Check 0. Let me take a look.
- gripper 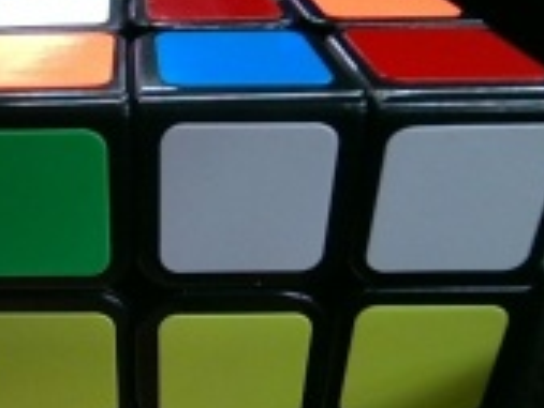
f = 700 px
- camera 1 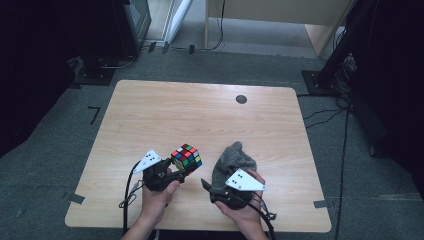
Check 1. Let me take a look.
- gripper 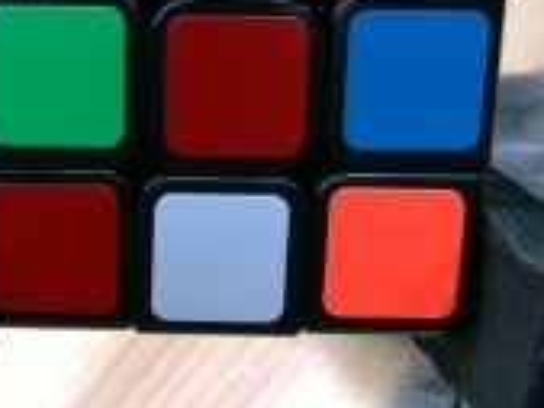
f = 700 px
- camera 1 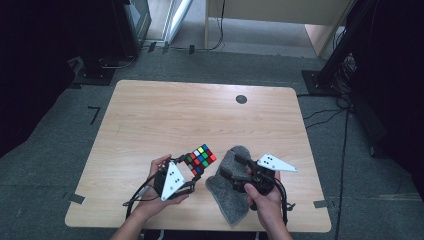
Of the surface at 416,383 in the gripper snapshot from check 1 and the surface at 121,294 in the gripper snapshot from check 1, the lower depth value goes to the surface at 121,294 in the gripper snapshot from check 1.
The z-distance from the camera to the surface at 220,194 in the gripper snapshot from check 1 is 8 cm.
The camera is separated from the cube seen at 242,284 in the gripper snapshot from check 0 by 8 cm.
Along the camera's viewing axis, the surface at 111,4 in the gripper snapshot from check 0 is 9 cm out.
